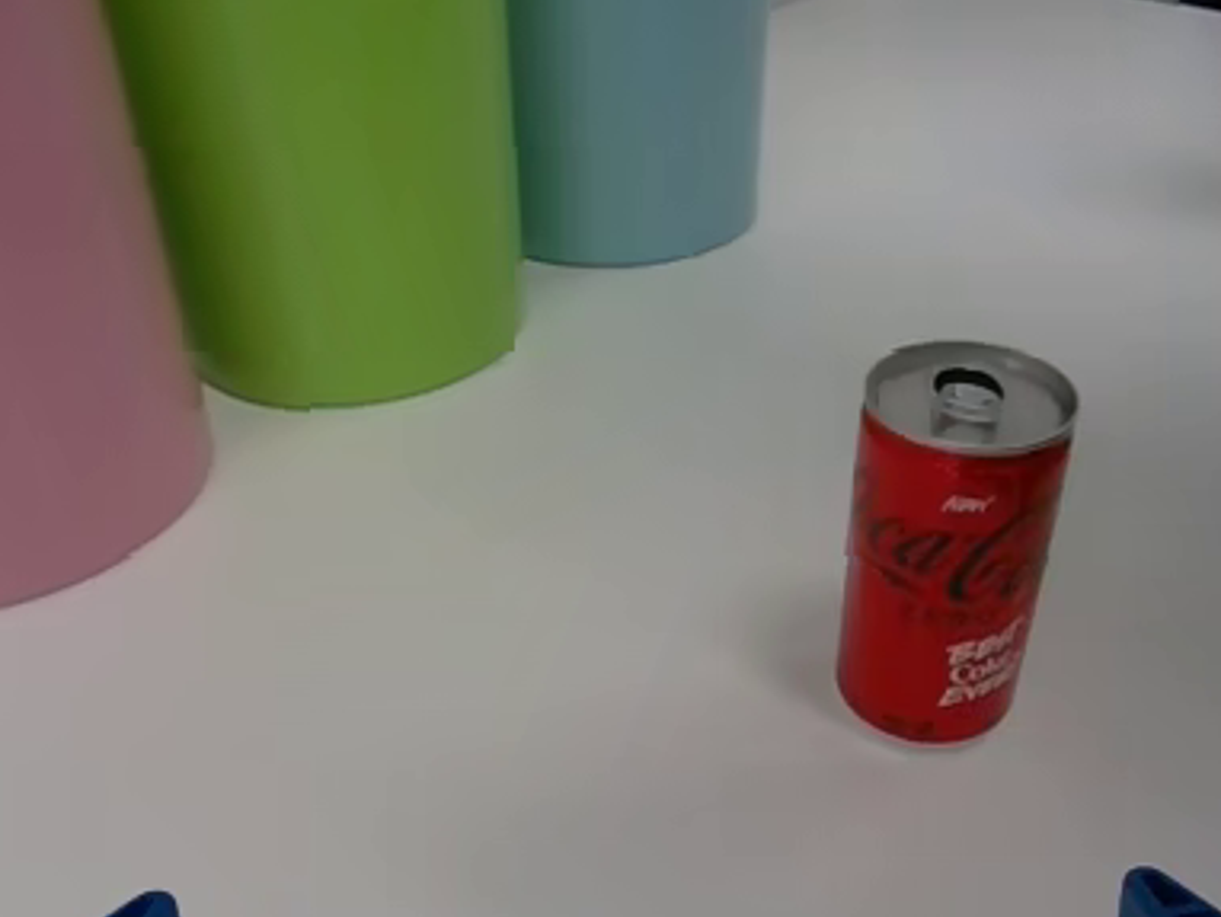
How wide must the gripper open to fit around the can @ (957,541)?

51 mm

